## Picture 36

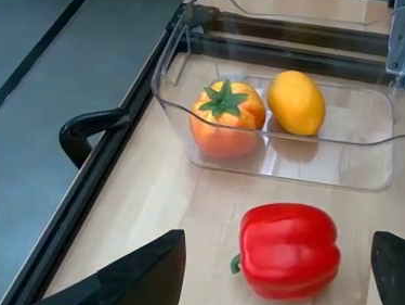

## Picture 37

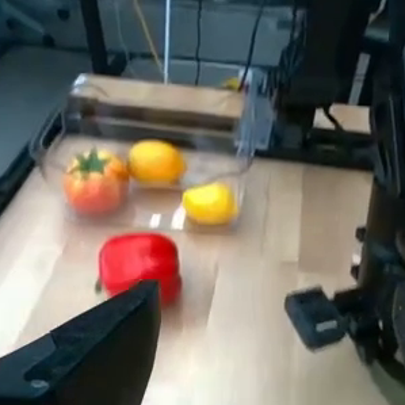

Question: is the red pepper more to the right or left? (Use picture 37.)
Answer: left

